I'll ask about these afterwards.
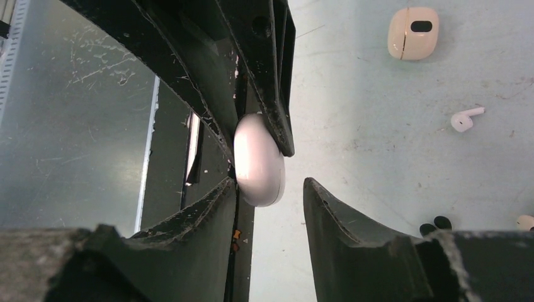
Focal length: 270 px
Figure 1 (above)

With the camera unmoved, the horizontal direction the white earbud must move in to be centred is left.
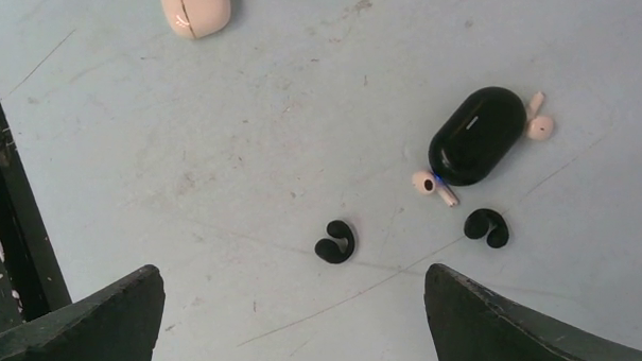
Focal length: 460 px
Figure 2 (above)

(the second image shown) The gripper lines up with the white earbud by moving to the right.
